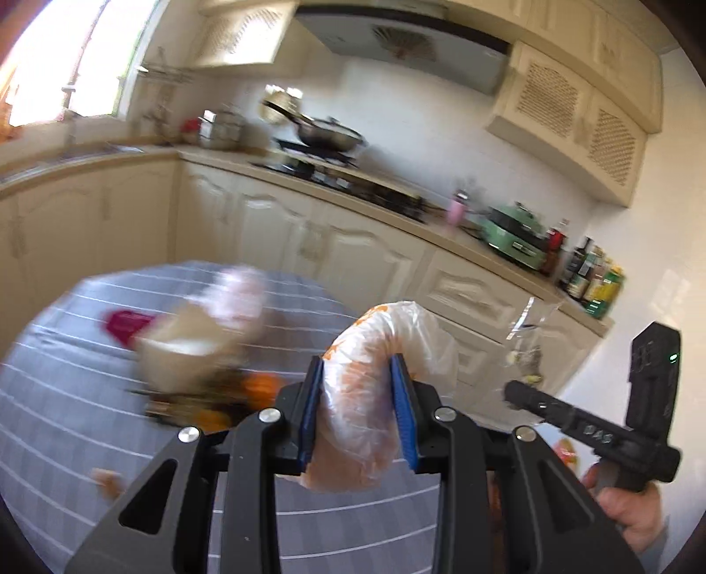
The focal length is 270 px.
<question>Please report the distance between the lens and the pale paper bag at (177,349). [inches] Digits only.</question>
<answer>7.4</answer>
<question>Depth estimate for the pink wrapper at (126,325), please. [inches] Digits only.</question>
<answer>7.9</answer>
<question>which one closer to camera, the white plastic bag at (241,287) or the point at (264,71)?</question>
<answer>white plastic bag at (241,287)</answer>
